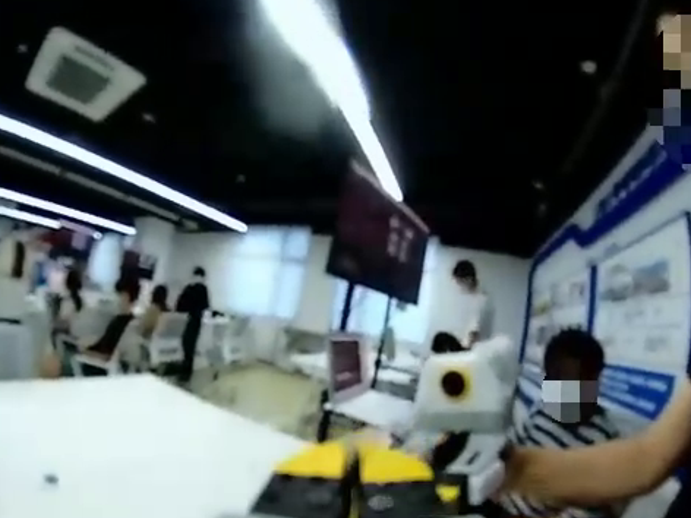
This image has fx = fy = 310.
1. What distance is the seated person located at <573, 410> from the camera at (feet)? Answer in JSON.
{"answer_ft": 2.1}
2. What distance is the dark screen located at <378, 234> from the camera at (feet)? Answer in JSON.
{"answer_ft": 3.2}
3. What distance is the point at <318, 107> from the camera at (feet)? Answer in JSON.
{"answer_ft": 8.5}
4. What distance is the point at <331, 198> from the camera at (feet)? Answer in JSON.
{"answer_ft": 15.0}
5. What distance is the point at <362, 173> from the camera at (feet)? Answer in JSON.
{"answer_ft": 3.0}
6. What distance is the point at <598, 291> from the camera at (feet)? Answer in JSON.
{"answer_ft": 5.7}
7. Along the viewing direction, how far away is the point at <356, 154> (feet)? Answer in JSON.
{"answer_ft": 10.9}
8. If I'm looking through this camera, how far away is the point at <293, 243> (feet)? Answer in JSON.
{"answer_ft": 16.7}
